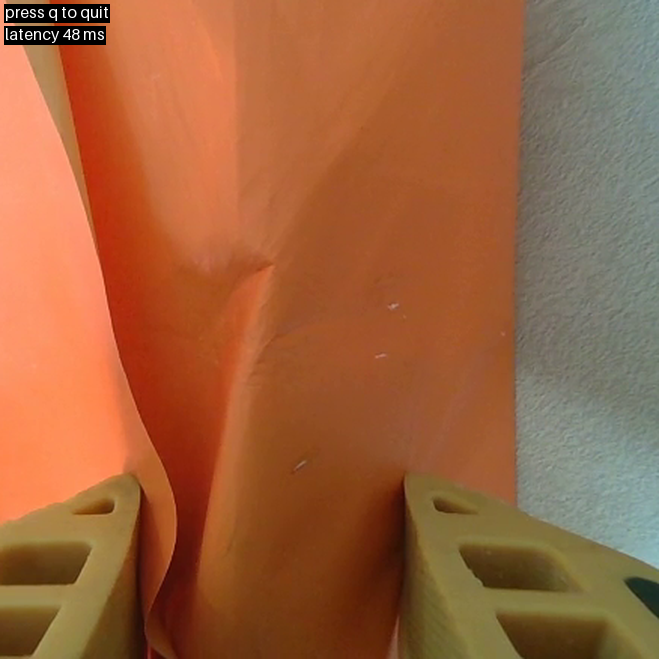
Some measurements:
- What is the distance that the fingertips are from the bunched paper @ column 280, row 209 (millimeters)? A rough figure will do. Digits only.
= 49
